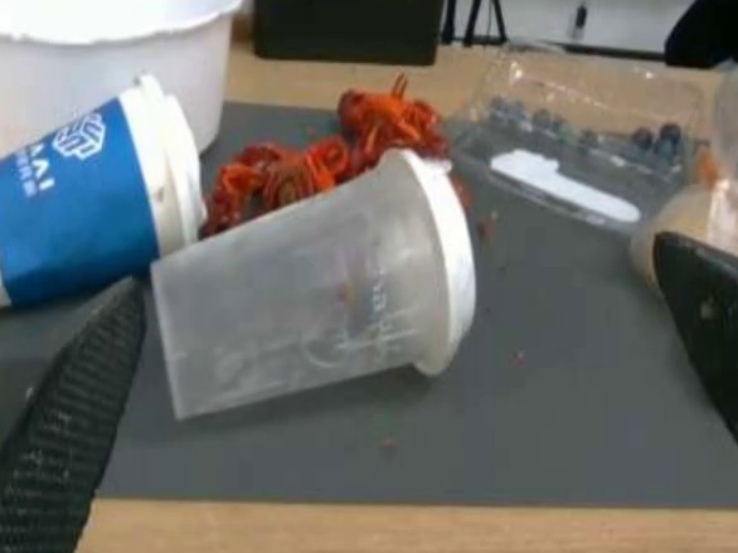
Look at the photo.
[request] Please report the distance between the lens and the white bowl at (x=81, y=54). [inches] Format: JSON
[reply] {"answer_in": 16}
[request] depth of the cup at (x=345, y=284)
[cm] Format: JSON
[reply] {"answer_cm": 28}
